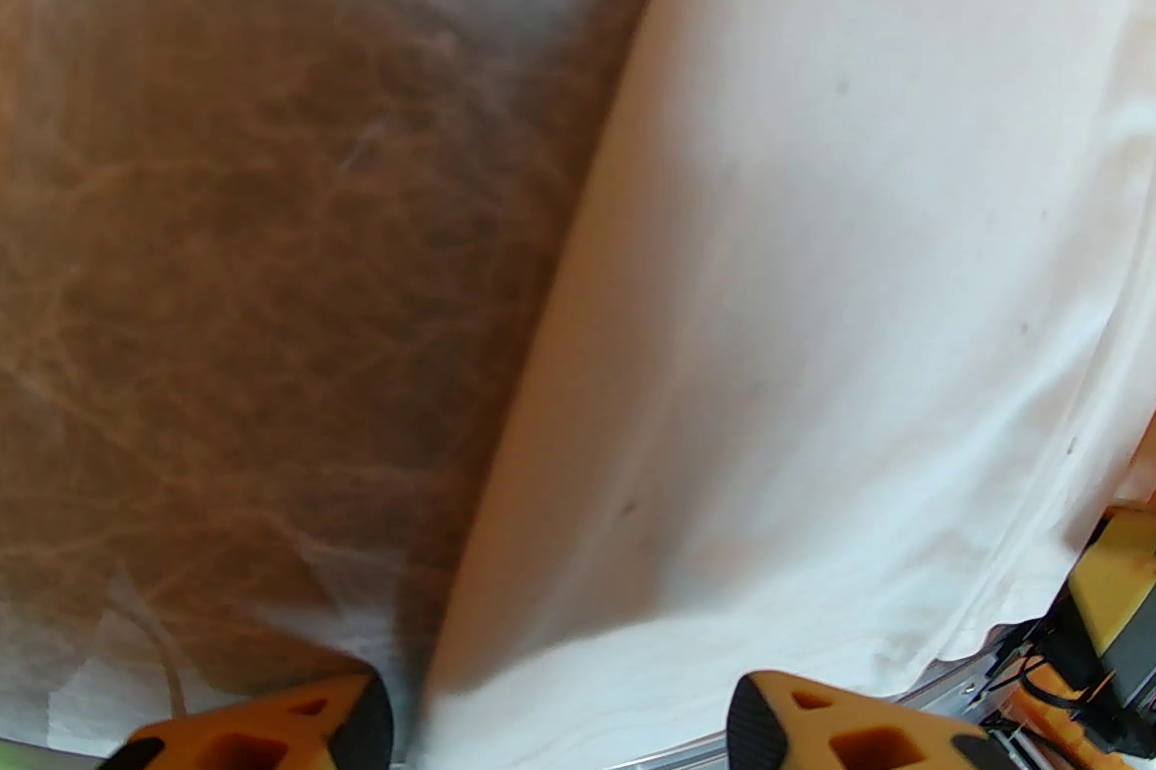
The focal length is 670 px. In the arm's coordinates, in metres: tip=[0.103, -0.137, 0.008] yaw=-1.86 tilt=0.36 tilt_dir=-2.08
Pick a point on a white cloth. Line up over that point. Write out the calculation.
White cloth: at (851, 359)
Where the gripper would land: (506, 665)
Offset right in the picture ≈ 0.052 m
Offset up in the picture ≈ 0.042 m
Picture right, in the arm's axes = (cos(yaw), sin(yaw)) = (cos(-1.86), sin(-1.86)) = (-0.285, -0.958)
Picture up, in the arm's axes = (-sin(yaw), cos(yaw)) = (0.958, -0.285)
Move = offset right * picture right + offset up * picture up = 0.052 * (-0.285, -0.958) + 0.042 * (0.958, -0.285) = (0.025, -0.062) m
Target = tip + move = (0.103, -0.137) + (0.025, -0.062) = (0.128, -0.199) m
Distance to move = sqrt(0.025^2 + (-0.062)^2) = 0.067 m
Already lined up (within 0.02 m)? 0.067 >= 0.02, so no
